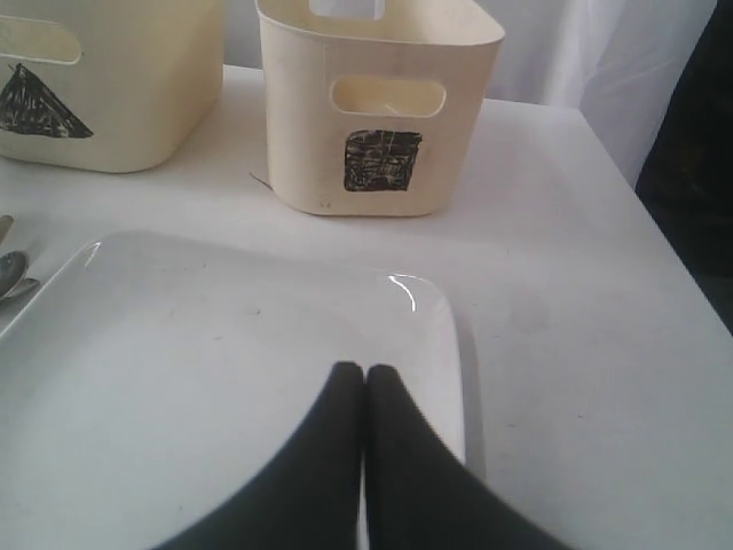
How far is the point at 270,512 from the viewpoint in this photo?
0.214 feet

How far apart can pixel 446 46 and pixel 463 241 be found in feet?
0.49

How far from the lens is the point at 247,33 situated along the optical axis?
0.73 m

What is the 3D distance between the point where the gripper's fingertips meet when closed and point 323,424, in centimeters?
3.2

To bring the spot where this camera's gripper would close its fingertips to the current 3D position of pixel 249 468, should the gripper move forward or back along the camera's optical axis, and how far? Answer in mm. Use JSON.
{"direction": "forward", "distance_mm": 144}

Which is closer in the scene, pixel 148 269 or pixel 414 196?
pixel 148 269

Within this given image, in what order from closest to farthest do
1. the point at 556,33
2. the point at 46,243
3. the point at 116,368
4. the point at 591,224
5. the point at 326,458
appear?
the point at 326,458, the point at 116,368, the point at 46,243, the point at 591,224, the point at 556,33

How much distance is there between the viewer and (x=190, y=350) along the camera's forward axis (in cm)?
31.8

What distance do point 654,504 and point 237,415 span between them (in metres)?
0.20

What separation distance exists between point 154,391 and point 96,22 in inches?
9.84

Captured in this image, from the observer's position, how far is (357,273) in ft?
1.21

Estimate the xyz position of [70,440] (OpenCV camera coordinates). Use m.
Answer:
(-0.138, 0.090, 0.267)

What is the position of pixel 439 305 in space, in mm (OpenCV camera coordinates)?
(46, 35, 352)

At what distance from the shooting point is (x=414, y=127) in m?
0.39

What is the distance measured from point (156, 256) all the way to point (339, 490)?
1.049 feet

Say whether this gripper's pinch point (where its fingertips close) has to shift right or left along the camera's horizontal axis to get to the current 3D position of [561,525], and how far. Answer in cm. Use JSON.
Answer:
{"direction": "right", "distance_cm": 8.9}

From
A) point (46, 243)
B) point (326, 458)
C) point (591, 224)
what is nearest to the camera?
point (326, 458)

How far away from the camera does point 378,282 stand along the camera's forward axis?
0.37 metres

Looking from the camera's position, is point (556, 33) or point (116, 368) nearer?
point (116, 368)

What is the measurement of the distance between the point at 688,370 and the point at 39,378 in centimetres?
36.4

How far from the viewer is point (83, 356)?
0.998 feet

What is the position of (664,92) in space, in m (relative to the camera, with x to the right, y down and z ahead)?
(0.407, -0.213, 0.775)

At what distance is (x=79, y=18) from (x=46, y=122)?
0.319 ft

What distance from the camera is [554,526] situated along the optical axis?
25.6 centimetres

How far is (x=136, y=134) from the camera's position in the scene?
44.6 cm

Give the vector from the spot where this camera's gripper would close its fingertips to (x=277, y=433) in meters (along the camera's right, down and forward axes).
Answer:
(-0.043, 0.060, 0.160)

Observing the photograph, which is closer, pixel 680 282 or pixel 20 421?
pixel 20 421
